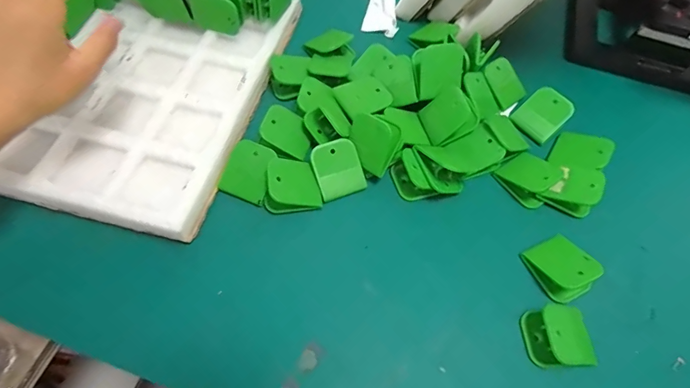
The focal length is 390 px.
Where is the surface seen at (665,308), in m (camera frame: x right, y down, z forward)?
(0.366, 0.131, 0.448)

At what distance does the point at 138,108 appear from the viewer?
1.347ft

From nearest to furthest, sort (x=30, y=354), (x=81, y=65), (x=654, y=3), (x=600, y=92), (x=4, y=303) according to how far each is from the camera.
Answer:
(x=81, y=65) → (x=4, y=303) → (x=30, y=354) → (x=654, y=3) → (x=600, y=92)

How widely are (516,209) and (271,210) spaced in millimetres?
249

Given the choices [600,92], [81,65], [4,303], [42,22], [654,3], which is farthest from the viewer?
[600,92]

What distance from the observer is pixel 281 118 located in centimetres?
41.3

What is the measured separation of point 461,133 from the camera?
41.8 cm

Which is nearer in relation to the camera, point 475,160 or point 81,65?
point 81,65

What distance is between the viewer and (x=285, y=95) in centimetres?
45.3

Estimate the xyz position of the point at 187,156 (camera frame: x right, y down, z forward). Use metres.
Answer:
(-0.150, -0.036, 0.375)

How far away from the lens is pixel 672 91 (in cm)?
49.7

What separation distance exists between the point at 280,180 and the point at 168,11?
0.911 ft

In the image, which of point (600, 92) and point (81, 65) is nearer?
point (81, 65)

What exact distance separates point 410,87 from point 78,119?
337mm

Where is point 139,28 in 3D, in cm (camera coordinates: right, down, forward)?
(-23.6, -19.0, 45.0)

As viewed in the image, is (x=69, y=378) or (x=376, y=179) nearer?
(x=376, y=179)

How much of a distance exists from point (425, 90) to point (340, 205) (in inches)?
6.11

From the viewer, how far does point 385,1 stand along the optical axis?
1.733 ft

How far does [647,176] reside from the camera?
0.505 meters

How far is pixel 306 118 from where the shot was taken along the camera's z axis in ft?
1.345

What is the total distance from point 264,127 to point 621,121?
47.5cm

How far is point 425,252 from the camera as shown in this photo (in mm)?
397

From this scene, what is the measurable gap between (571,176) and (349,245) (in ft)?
0.780
